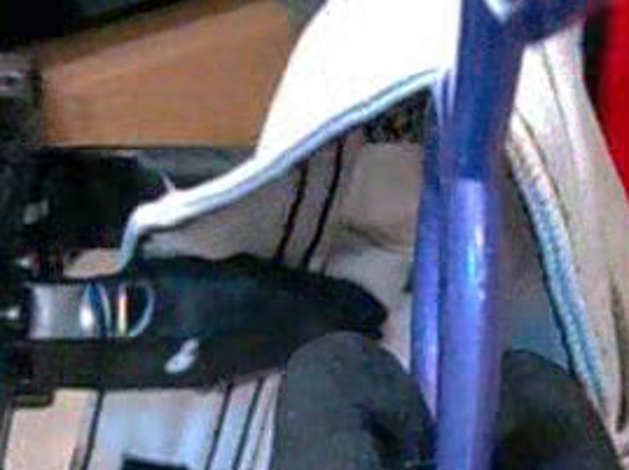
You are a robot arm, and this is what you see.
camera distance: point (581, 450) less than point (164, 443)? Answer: yep
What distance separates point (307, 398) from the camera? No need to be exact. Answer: 77 mm
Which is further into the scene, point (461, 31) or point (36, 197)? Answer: point (36, 197)
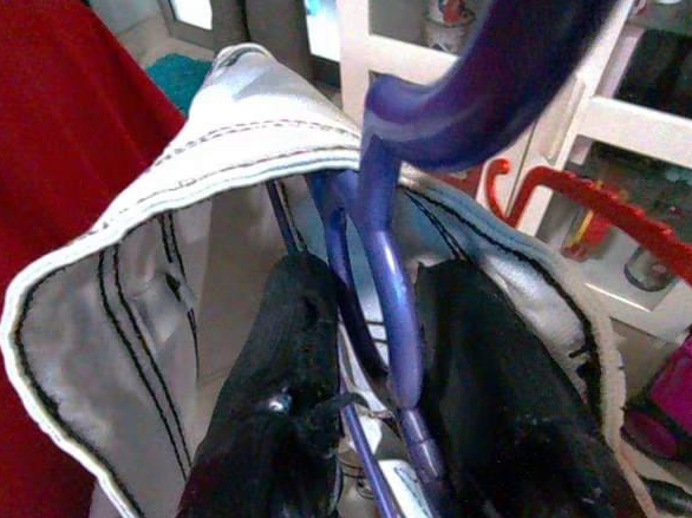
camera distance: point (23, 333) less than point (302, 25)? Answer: yep
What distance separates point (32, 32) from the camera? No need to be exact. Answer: 258 mm
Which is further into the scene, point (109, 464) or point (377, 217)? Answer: point (109, 464)
